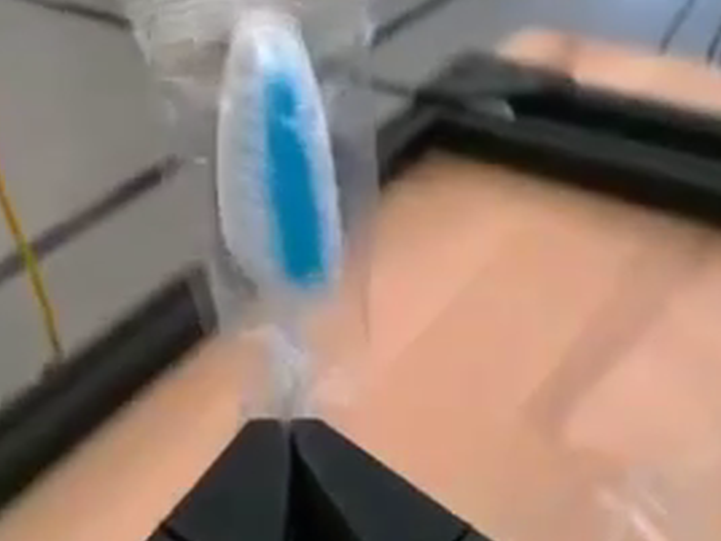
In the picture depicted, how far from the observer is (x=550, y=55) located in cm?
54.0

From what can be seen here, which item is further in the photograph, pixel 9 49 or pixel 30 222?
pixel 9 49

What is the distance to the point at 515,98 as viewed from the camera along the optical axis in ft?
1.498

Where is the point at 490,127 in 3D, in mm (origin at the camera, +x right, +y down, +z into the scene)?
(59, -67, 434)

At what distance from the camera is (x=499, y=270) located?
363 mm

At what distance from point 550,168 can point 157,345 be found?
0.212m

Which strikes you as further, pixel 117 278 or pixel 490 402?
pixel 117 278

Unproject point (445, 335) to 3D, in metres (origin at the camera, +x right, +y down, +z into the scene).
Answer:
(0.029, 0.024, 0.328)

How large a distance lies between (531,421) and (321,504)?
0.220m

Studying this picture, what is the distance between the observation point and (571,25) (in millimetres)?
2945

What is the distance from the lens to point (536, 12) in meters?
3.038

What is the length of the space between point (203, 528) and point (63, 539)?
19.1 centimetres

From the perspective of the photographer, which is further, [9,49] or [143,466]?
[9,49]

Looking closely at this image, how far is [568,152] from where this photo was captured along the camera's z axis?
41.9 centimetres

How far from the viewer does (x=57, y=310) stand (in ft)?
5.382

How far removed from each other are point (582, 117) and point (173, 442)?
0.911ft

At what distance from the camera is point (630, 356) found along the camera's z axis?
325 millimetres

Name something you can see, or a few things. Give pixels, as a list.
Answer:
- clear wrapper (273,154)
